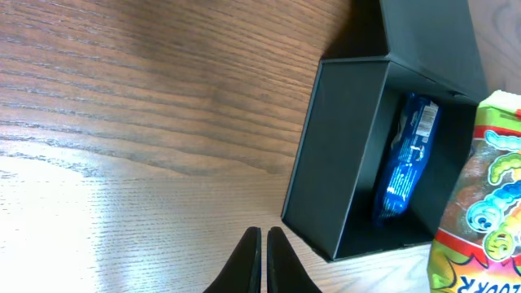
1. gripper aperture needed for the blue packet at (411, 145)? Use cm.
4.6 centimeters
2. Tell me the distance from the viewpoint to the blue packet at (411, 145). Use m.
0.326 meters
